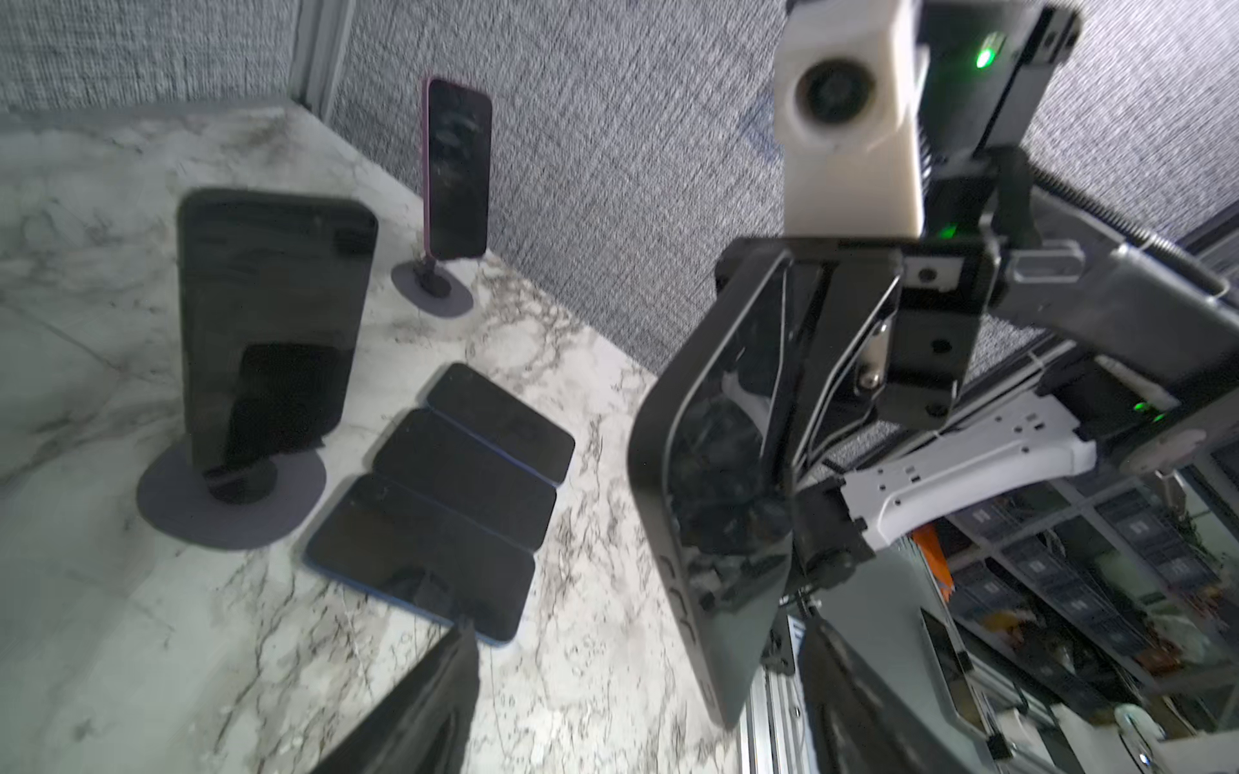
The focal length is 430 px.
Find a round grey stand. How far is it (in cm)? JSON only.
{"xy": [239, 525], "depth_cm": 25.9}
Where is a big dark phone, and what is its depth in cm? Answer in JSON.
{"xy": [432, 458], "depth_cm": 35.3}
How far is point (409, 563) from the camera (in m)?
0.30
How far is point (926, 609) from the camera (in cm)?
76.2
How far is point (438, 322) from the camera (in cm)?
46.0
